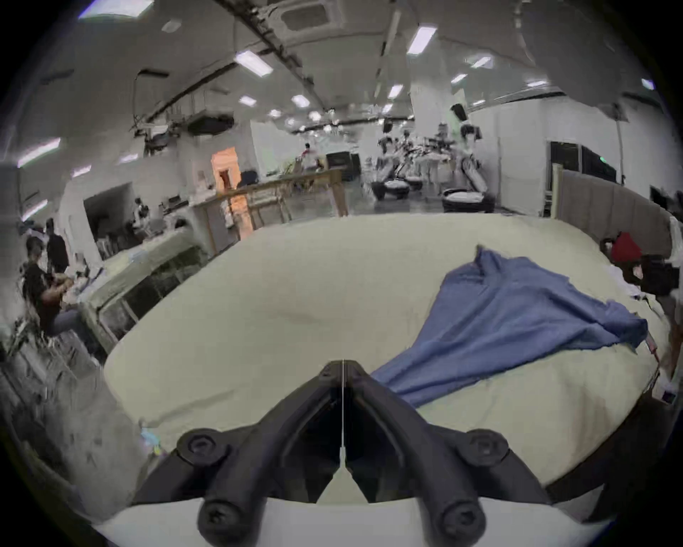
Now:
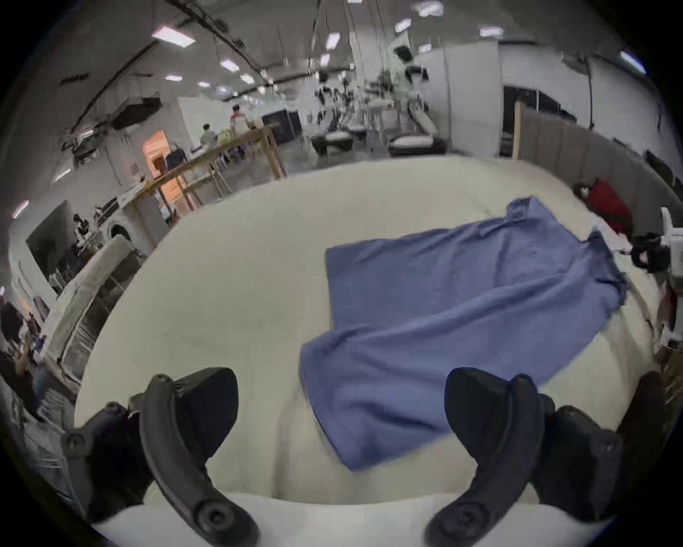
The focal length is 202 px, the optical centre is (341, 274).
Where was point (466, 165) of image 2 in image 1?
[507, 222]
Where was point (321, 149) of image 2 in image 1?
[380, 195]
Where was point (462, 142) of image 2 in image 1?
[508, 201]
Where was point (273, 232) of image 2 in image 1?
[351, 254]
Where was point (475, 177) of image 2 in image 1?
[512, 232]
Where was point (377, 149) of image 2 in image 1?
[431, 200]
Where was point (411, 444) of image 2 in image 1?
[451, 386]
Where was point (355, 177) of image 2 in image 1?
[415, 224]
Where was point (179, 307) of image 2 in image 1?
[267, 291]
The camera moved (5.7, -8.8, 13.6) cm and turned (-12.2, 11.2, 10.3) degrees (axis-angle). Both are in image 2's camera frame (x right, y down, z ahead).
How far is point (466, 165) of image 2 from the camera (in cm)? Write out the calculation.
In image 1: (507, 222)
Lens distortion: too large to triangulate
Depth by eye: about 69.5 cm
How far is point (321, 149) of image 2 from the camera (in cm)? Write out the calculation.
In image 1: (380, 195)
Lens distortion: too large to triangulate
Depth by eye: about 303.9 cm
